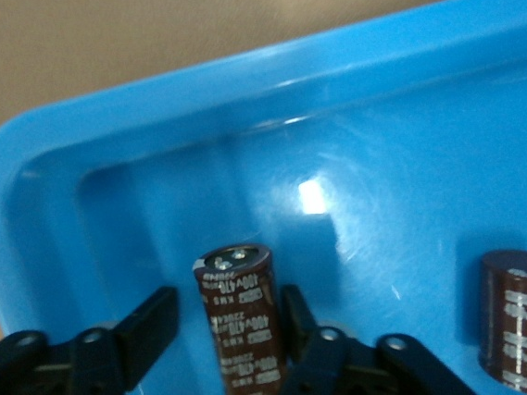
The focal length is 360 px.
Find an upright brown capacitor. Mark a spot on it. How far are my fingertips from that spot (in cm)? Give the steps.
Where the fingertips would meet: at (227, 312), depth ≈ 16.4 cm
Upright brown capacitor: at (242, 321), depth ≈ 12.3 cm
Forward = object depth - fingertip depth = 12.3 - 16.4 = -4.1 cm
Right of the fingertips ≈ 0.8 cm
Down from the fingertips ≈ -1.3 cm
Total distance = √(forward² + right² + down²) = √((-4.1)² + 0.8² + (-1.3)²) = 4.4 cm
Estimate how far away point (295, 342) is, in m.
0.12
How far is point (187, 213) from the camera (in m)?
0.14
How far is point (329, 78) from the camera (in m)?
0.11
